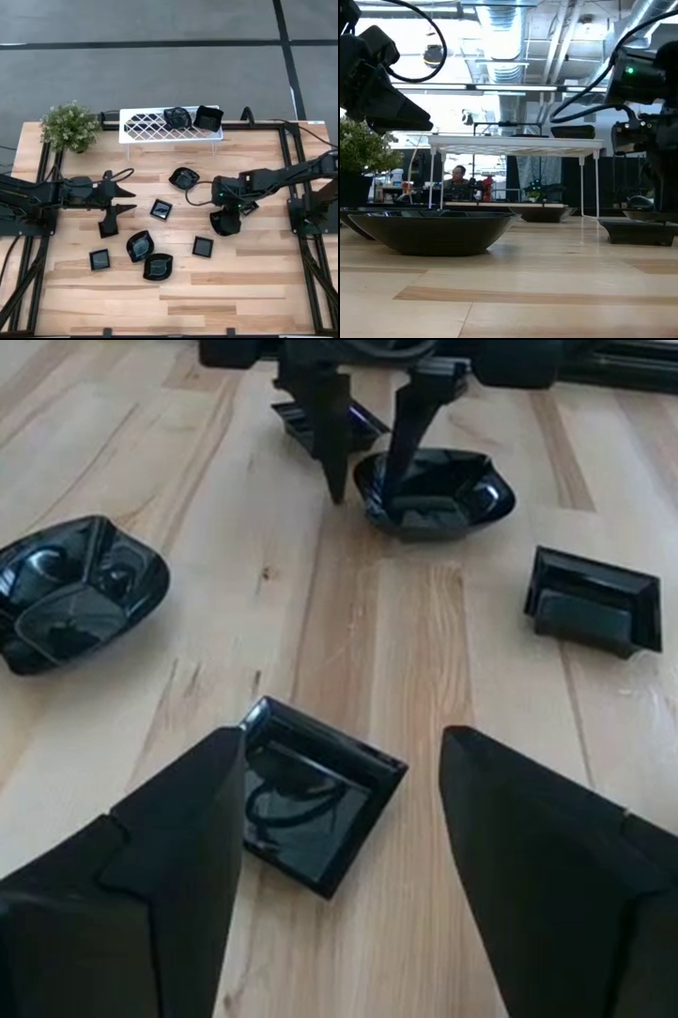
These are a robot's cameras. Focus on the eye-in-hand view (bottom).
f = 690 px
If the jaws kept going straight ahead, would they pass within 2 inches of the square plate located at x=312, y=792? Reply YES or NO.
NO.
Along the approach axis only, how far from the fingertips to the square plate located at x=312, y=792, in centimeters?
11.8 centimeters.
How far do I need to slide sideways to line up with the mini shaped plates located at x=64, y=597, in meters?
Left by 0.106 meters.
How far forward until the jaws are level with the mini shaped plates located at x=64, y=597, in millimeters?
189 millimeters.
